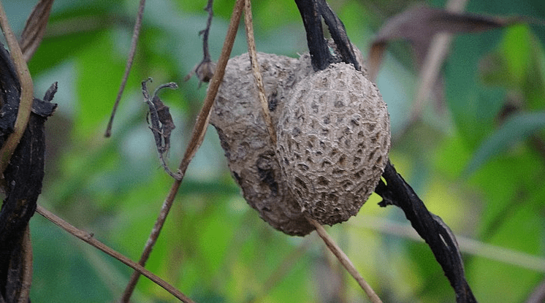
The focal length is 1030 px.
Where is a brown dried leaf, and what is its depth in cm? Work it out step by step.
Position in the image: (426, 29)
Endpoints: (372, 44), (521, 17)
Apparent size = sqrt((521 - 372)^2 + (44 - 17)^2) = 151 px
Real size ≈ 5.4 cm
Depth = focal length * real size / apparent size = 1030 * 5.4 / 151 = 36.8 cm
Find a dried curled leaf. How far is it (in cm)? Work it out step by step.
Position in the image: (160, 123)
Endpoints: (150, 78), (171, 176)
Apparent size = sqrt((171 - 150)^2 + (176 - 78)^2) = 100 px
Real size ≈ 2.3 cm
Depth = focal length * real size / apparent size = 1030 * 2.3 / 100 = 23.7 cm
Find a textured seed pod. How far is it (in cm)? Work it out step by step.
Position in the image: (256, 136)
Endpoints: (247, 54), (275, 228)
Apparent size = sqrt((275 - 247)^2 + (228 - 54)^2) = 176 px
Real size ≈ 4.5 cm
Depth = focal length * real size / apparent size = 1030 * 4.5 / 176 = 26.3 cm
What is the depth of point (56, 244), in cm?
41.2
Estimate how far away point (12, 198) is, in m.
0.233
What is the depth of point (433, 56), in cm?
44.3
